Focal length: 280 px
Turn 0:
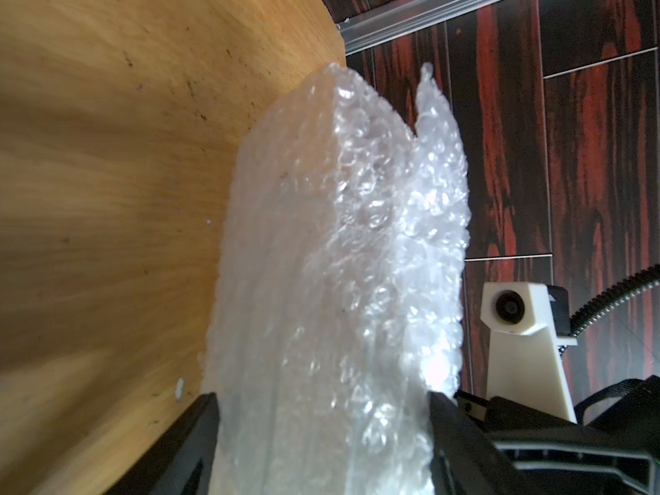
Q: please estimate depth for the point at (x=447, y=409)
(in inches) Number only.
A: 3.3
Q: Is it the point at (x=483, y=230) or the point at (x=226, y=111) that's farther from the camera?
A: point at (x=483, y=230)
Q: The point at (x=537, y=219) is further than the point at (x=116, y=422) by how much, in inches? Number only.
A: 13.1
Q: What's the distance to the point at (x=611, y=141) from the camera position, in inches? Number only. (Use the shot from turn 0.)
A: 15.2
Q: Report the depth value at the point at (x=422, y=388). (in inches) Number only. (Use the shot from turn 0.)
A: 3.3
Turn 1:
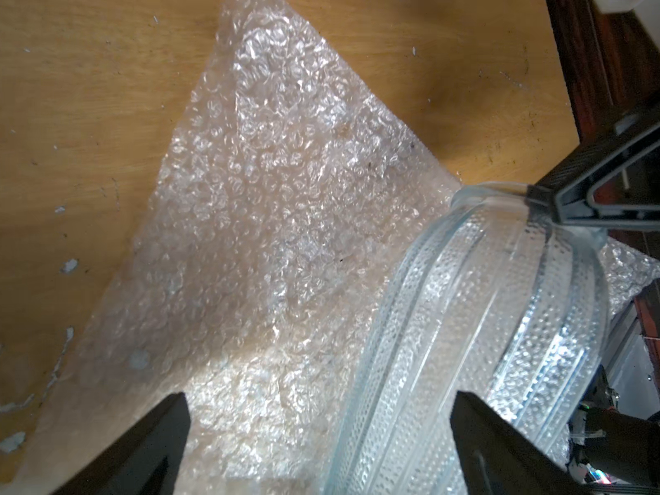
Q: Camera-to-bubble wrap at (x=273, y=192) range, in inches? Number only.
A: 7.0
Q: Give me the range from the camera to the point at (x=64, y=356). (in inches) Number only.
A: 4.5
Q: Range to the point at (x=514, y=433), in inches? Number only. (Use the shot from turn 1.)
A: 3.0
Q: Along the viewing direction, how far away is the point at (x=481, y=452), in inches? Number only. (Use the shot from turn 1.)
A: 3.2
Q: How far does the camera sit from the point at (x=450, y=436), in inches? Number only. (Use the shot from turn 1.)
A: 6.2
